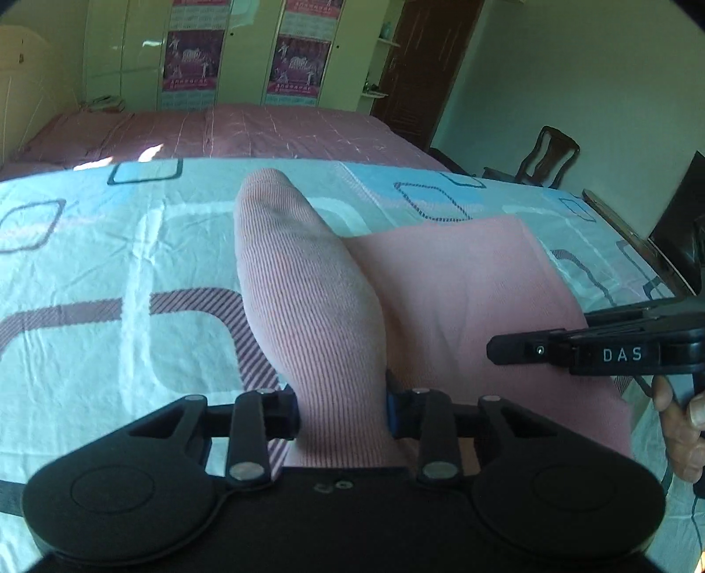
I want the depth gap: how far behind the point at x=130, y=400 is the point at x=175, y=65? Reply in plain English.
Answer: I'd say 4.3 feet.
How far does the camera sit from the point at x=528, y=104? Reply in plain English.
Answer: 6.9 feet from the camera.
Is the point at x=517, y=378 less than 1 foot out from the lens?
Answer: yes
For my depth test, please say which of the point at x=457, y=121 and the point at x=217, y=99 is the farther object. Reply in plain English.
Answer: the point at x=457, y=121
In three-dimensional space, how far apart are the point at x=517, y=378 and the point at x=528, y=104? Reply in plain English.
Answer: ~9.7 feet
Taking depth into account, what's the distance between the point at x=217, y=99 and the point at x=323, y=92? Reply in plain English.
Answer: Around 2.5 feet.
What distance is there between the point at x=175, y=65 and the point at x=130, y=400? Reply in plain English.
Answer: Just about 7.4 feet.
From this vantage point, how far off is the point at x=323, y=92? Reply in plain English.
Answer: Approximately 6.7 feet.
